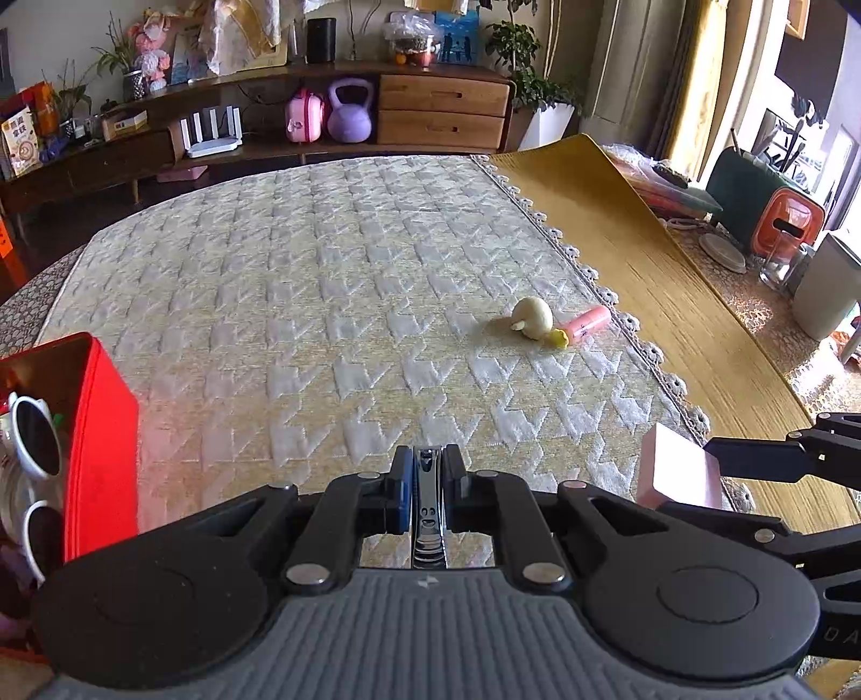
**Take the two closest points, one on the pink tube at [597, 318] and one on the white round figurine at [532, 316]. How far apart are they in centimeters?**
0.9

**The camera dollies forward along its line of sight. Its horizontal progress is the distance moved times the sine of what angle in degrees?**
43

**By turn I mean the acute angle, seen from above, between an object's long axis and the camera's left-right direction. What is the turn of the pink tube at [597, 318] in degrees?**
35

